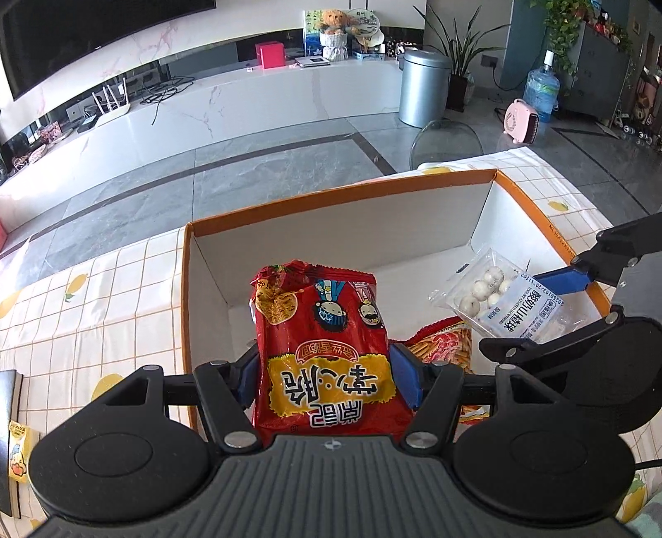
[request] Tell which is farther away: the spot at (525, 426) or the spot at (72, 331).
[A] the spot at (72, 331)
[B] the spot at (525, 426)
[reply] A
[request] Between the spot at (289, 123) and the spot at (479, 321), how far is it?
[A] 2.222 metres
[B] 1.503 metres
[reply] B
[request] What's the distance to the spot at (507, 349) from the camera position?
[A] 0.811 metres
[B] 0.268 metres
[C] 0.466 metres
[D] 0.154 metres
[reply] D
[request] What distance separates the spot at (525, 426) from the spot at (72, 331)?
[A] 0.436 metres
[B] 0.301 metres
[C] 0.917 metres
[D] 0.632 metres
[reply] A
[request] Depth comparison between the spot at (527, 142) and the spot at (479, 321): which is farther?
[A] the spot at (479, 321)
[B] the spot at (527, 142)
[reply] B
[request] Report the point-to-point distance between the spot at (516, 121) and the spot at (507, 349).
[A] 2.490 metres
[B] 1.746 metres
[reply] B
